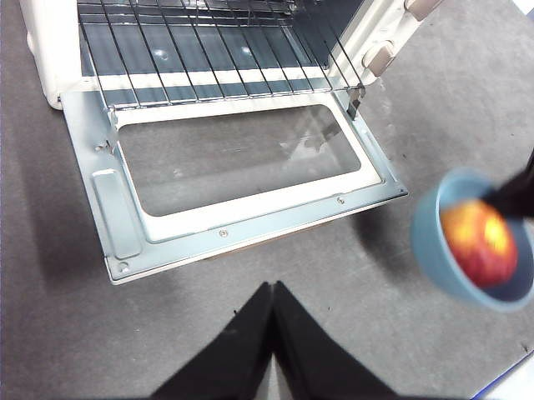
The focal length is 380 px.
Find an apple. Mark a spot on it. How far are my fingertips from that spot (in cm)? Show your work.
Where the fingertips would meet: pixel (276, 291), depth ≈ 12.3 cm
Apple: pixel (481, 242), depth ≈ 33.5 cm
Ahead = object depth - fingertip depth = 33.5 - 12.3 = 21.2 cm
Right of the fingertips ≈ 18.2 cm
Down from the fingertips ≈ 0.7 cm
Straight-line distance = √(ahead² + right² + down²) = √(21.2² + 18.2² + 0.7²) = 27.9 cm
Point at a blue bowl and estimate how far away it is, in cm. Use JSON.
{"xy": [460, 185], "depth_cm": 36.3}
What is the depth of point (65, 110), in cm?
30.2
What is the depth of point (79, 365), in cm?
25.9
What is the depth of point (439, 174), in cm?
49.8
